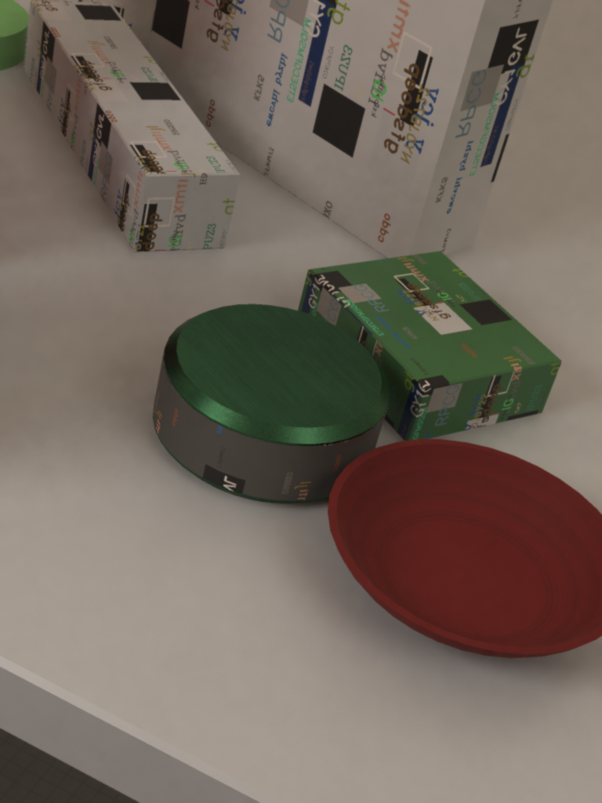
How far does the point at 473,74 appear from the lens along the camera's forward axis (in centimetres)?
62.1

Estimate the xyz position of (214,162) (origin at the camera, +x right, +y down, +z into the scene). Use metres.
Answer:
(-0.038, -0.106, 0.634)

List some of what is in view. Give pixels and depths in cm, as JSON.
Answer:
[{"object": "box", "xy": [435, 343], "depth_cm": 57.3}, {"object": "bowl", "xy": [472, 546], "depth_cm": 51.3}]

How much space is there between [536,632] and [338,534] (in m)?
0.07

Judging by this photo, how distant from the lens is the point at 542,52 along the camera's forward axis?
94.8 cm

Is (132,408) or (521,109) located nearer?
(132,408)

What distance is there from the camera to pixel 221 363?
518 mm

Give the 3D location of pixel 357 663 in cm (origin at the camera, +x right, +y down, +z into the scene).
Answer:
(1.8, 8.4, 46.1)

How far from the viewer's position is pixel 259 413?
49.8 cm

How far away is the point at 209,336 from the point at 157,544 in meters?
0.09

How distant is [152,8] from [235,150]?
0.11 m

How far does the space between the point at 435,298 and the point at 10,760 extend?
3.673ft

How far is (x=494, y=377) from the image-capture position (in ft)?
1.85

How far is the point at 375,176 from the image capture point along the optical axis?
2.191ft

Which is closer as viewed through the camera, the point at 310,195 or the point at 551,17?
the point at 310,195

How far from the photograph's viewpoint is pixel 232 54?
2.329 ft

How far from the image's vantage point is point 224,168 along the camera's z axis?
0.63 meters

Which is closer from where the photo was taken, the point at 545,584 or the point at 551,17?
the point at 545,584
